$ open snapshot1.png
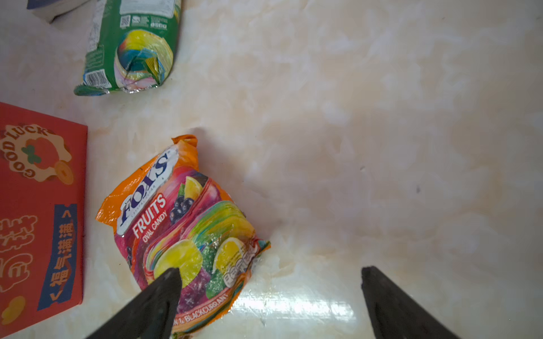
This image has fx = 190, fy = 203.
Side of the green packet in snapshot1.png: left.
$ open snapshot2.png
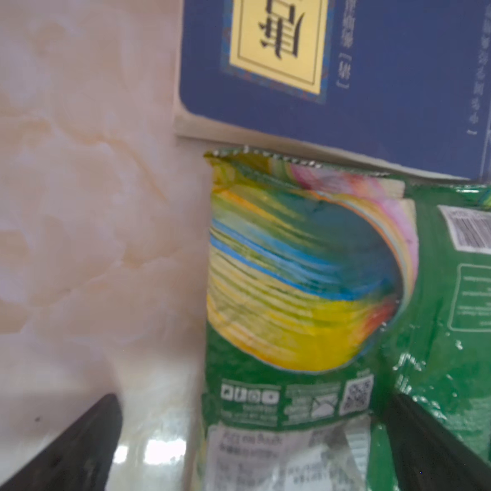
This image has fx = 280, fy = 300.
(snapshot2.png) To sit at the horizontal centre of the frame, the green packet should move left.
